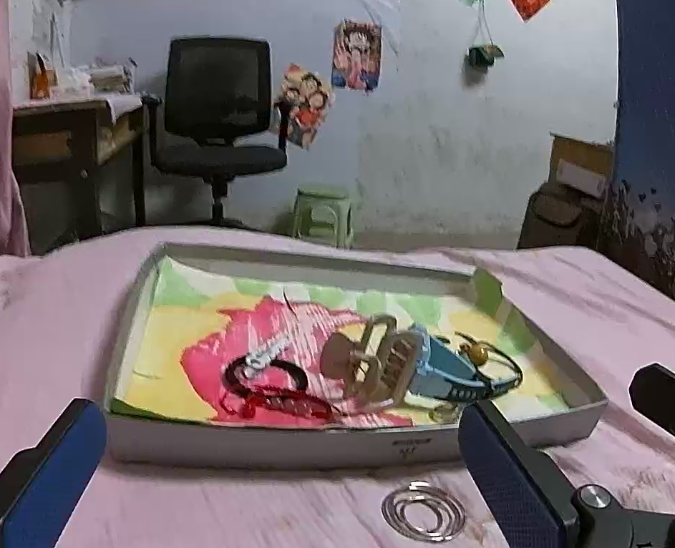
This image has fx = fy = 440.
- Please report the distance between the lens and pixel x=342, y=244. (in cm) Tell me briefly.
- Relative to the camera, pixel x=342, y=244 sits at a depth of 204.3cm.
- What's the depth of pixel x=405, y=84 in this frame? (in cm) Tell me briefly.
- The distance from the camera to pixel x=405, y=84 is 218.1cm.
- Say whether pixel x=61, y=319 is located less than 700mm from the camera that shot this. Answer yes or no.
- Yes
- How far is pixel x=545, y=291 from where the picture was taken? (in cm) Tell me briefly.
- The camera is separated from pixel x=545, y=291 by 56.0cm.
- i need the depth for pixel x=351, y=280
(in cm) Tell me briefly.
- Pixel x=351, y=280 is at a depth of 46.4cm.
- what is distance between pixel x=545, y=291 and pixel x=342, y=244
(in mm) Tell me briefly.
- A straight line from pixel x=545, y=291 to pixel x=342, y=244 would be 1514mm long.
